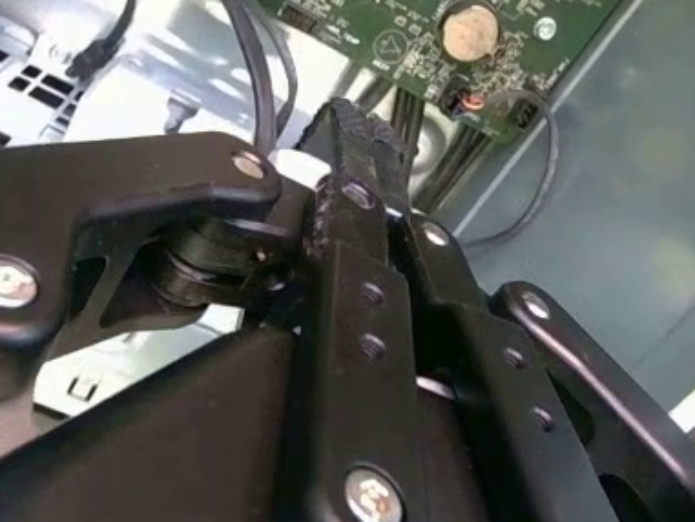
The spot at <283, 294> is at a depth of 10.4 centimeters.
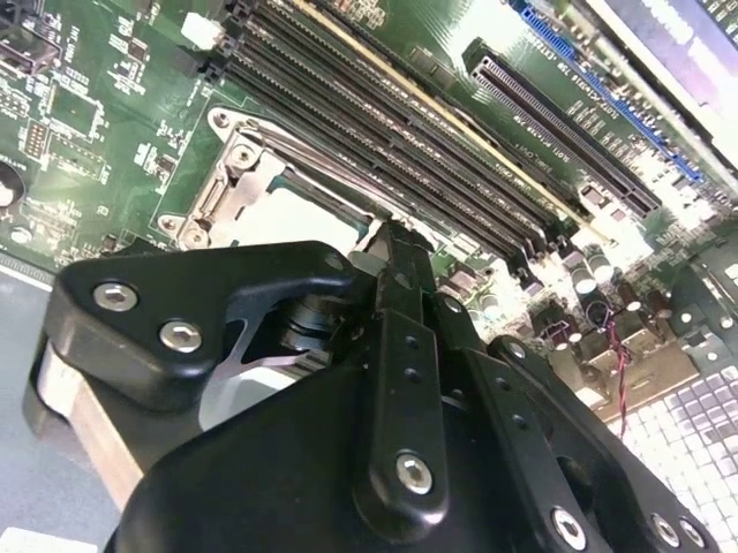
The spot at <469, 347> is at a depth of 10.8 centimeters.
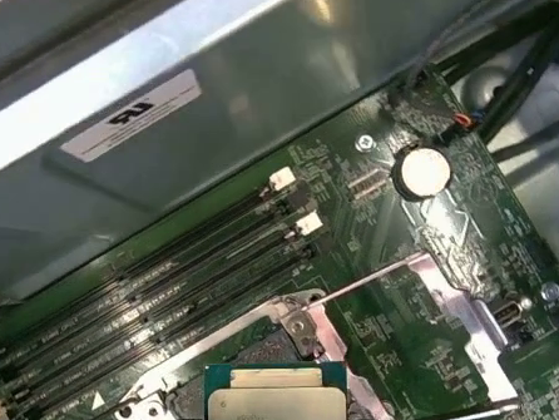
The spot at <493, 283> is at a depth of 21.5 centimeters.
